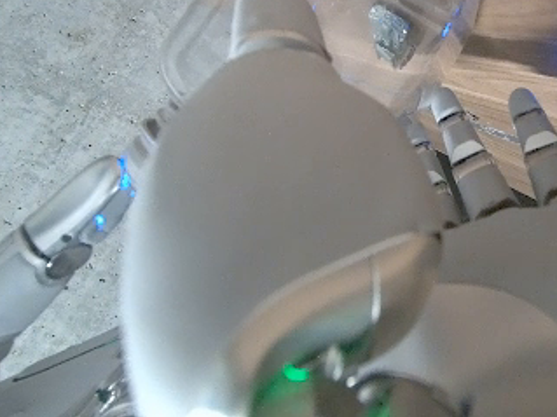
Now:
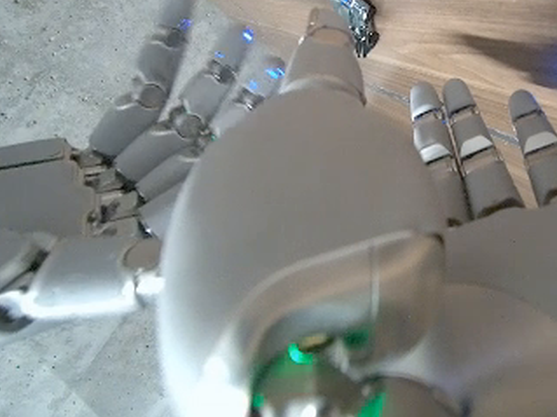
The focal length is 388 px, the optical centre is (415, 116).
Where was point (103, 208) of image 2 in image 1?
hidden
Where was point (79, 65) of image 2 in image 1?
[127, 90]
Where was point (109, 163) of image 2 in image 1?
hidden
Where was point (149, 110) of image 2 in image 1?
hidden
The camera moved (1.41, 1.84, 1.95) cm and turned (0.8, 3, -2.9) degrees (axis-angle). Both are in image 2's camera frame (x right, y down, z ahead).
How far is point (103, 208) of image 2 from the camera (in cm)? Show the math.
Same point in image 1: hidden, so can't triangulate
Depth by eye ≈ 19.7 cm
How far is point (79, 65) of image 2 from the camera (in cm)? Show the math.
Same point in image 1: (127, 90)
Lens distortion: small
With the camera's turn undone = (127, 90) rotated by (-0.8, -3, 2.9) degrees = (96, 79)
Disparity in x = 96 - 79 = 17 px
Pixels from centre = 96 - 415 = -319 px
Depth = (focal length × move right - pixels from centre × move ahead) / disparity = (388 × 1.41 - (-319) × 1.95) / 17 = (547.08 - (-622.05)) / 17 = 1169.13 / 17 = 68.8 cm
